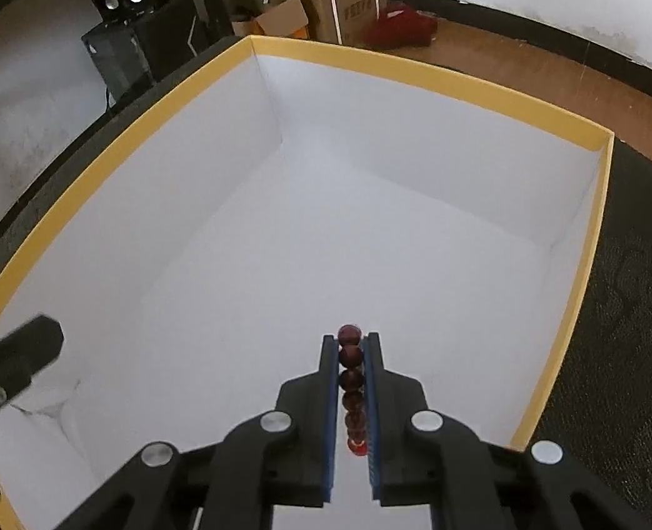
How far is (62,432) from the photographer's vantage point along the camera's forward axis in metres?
0.213

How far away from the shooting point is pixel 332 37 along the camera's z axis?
113.2 cm

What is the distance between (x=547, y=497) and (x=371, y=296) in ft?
0.619

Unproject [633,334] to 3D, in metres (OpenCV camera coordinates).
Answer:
(0.200, 0.048, 0.189)

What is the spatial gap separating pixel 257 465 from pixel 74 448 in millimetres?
243

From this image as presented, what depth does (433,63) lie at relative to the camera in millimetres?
1126

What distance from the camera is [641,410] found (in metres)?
0.164

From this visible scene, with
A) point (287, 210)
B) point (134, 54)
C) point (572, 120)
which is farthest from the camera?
point (134, 54)

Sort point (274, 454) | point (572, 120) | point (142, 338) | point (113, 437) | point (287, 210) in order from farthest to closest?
point (287, 210) > point (142, 338) > point (113, 437) > point (572, 120) > point (274, 454)

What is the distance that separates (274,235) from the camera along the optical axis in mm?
272

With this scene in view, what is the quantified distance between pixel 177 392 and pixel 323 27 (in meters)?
1.209

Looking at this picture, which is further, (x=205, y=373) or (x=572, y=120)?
(x=205, y=373)

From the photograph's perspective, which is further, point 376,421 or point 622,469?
point 622,469

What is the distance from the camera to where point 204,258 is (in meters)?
0.272

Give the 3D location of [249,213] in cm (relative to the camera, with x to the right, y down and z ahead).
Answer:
(-5.9, -3.9, 28.6)

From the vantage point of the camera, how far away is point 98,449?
0.682 ft

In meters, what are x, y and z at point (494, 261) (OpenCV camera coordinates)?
(0.108, -0.002, 0.231)

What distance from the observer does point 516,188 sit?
20.3cm

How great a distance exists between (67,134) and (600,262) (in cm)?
142.8

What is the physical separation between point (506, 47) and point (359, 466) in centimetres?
145.9

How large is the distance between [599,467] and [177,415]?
25.6 centimetres

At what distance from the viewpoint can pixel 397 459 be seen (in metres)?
0.068
